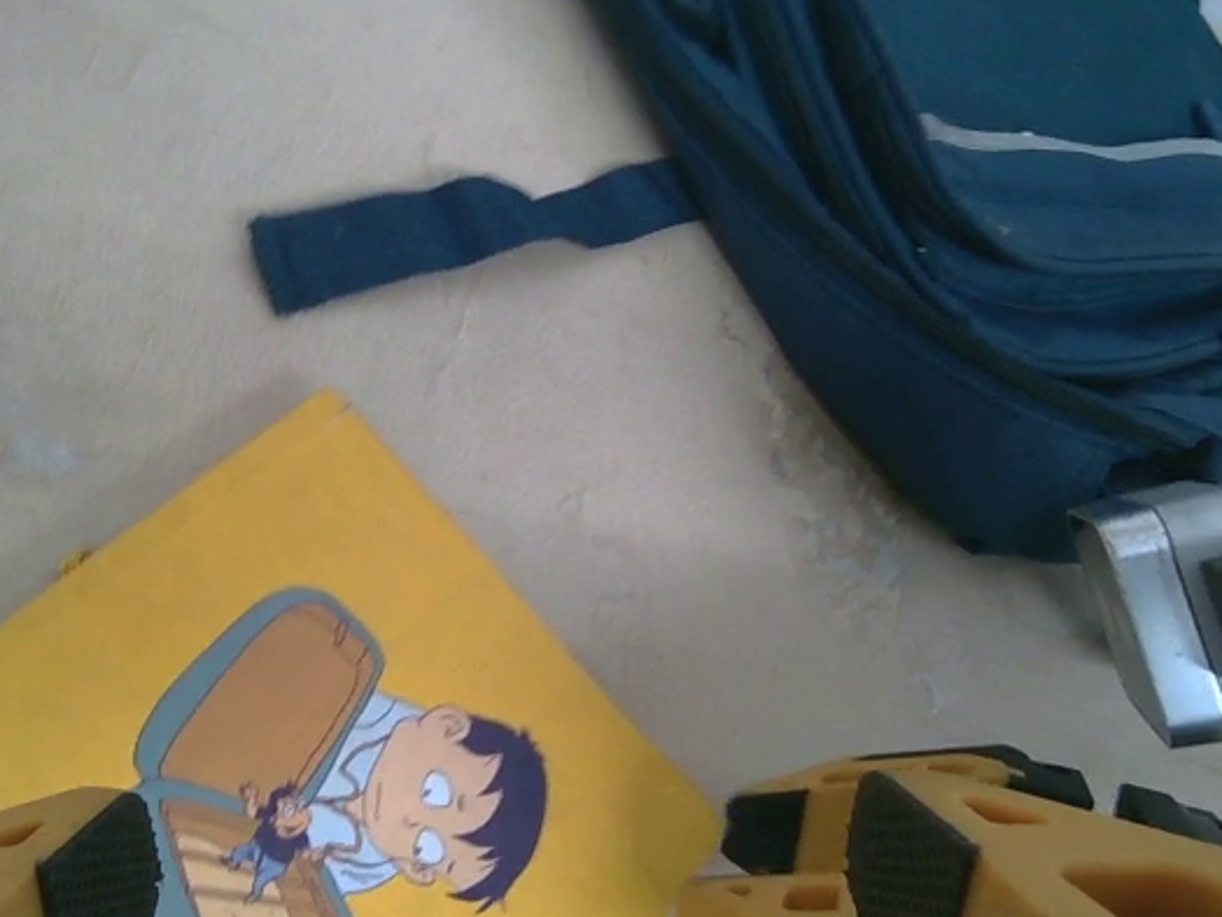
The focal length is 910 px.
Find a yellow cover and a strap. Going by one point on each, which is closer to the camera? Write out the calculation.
Yellow cover: at (357, 736), depth ≈ 19.6 cm
Strap: at (320, 255), depth ≈ 23.8 cm
Depths: 19.6 < 23.8
Closer to the camera: yellow cover
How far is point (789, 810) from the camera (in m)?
0.217
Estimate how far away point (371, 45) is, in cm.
26.9
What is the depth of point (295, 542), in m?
0.203
